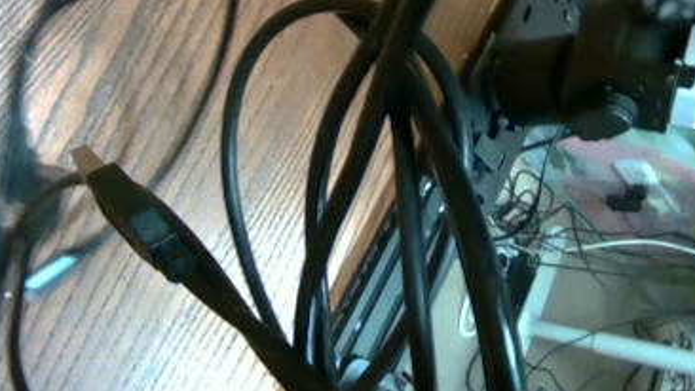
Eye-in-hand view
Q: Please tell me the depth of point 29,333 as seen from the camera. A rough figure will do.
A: 0.32 m
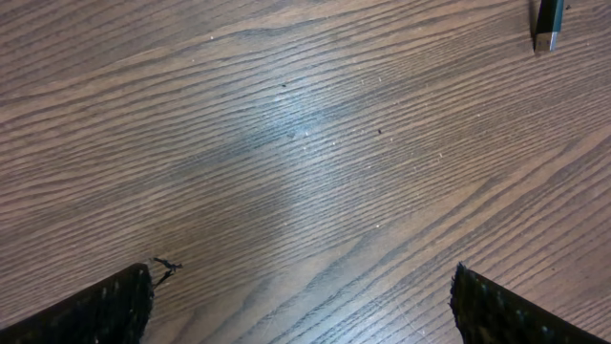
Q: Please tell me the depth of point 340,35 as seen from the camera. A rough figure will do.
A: 0.21 m
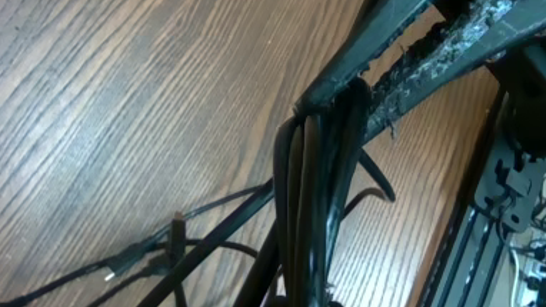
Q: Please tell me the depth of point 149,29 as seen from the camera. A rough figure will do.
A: 0.36 m
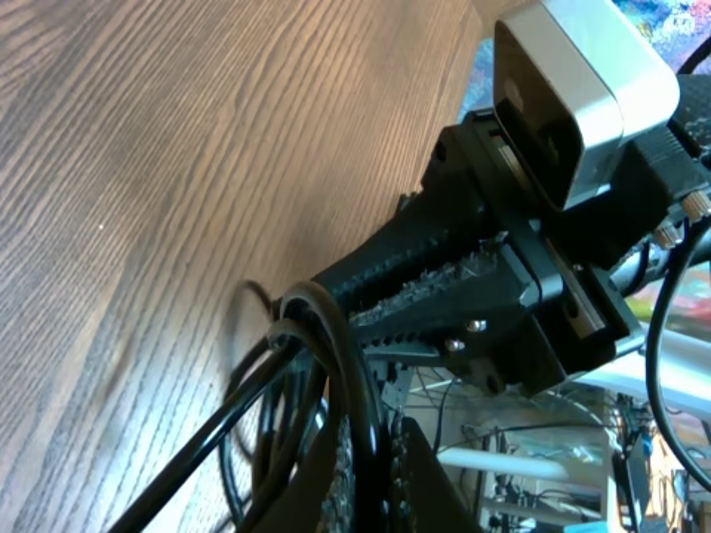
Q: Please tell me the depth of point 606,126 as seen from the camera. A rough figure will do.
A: 0.10 m
